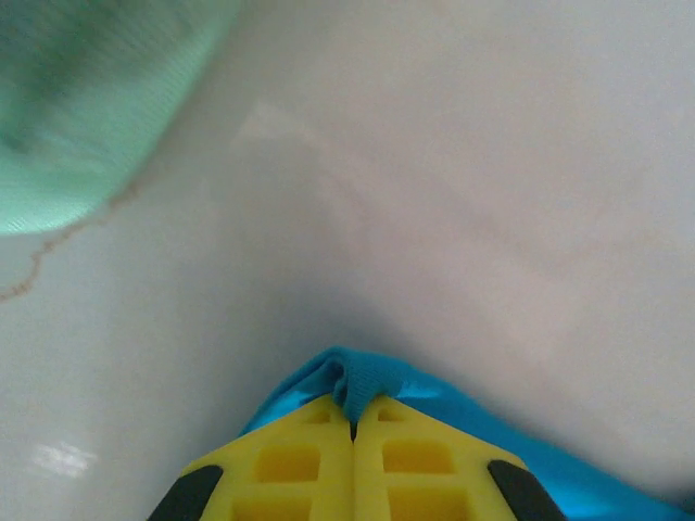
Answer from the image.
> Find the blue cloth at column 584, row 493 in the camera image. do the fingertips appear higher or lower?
In the camera image, the fingertips appear higher than the blue cloth at column 584, row 493.
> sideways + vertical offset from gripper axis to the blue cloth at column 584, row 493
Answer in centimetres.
Aligning the claw with the blue cloth at column 584, row 493 in the tool frame takes 7.9 cm right and 6.2 cm down.
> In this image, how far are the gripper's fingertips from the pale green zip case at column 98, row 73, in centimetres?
The fingertips are 9.2 cm from the pale green zip case at column 98, row 73.
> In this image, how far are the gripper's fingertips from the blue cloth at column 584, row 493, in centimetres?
The fingertips are 10.4 cm from the blue cloth at column 584, row 493.
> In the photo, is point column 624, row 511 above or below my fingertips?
Point column 624, row 511 appears below the fingertips in the photo.
